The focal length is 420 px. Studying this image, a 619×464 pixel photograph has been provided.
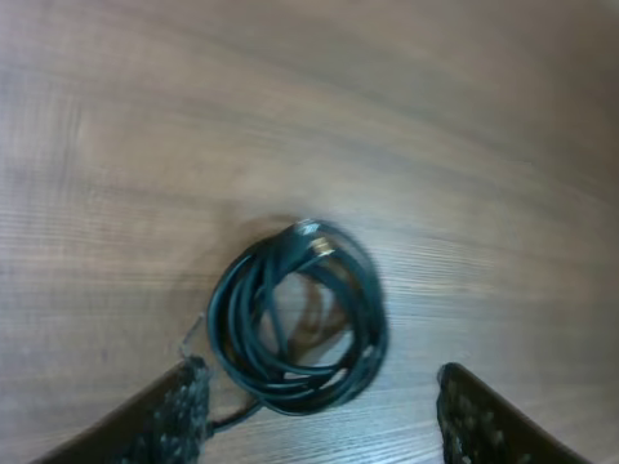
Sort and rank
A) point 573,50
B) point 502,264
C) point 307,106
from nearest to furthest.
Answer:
point 307,106
point 502,264
point 573,50

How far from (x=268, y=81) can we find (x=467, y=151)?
210 mm

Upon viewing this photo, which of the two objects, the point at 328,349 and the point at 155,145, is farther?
the point at 328,349

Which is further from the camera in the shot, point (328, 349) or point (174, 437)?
point (328, 349)

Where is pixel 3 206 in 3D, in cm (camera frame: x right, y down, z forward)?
(-15.4, -1.3, 21.7)

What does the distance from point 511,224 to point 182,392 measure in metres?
0.428

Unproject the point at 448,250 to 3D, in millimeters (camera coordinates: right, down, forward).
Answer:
(129, 17, 384)

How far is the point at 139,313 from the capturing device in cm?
25.1

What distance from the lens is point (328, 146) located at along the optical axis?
0.314 meters

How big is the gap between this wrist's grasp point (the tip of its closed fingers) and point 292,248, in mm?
173

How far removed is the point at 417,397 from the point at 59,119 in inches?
13.39

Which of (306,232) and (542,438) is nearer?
(542,438)

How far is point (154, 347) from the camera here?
0.836ft

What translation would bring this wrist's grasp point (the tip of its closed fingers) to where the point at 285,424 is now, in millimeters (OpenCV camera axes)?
(-21, 105, 207)

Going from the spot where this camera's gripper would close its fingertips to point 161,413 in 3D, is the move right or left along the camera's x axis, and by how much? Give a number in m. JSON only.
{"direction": "left", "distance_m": 0.028}

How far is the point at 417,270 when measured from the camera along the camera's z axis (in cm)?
36.4

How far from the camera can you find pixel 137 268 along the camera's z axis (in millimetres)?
249

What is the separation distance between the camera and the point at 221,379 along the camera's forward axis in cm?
27.7

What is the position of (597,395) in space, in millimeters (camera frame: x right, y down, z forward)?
(392, 222, 545)

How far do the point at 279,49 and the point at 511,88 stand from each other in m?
0.270

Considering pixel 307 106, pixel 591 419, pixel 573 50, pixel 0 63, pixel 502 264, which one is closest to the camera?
pixel 0 63

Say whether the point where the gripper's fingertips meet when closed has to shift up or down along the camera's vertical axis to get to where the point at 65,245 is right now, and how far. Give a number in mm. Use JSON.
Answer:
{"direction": "up", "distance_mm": 27}

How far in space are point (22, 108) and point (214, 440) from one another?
0.224 meters

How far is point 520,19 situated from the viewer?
431mm

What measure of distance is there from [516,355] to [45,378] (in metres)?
0.430

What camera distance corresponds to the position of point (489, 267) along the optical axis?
41.6 centimetres

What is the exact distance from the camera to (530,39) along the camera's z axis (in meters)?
0.442
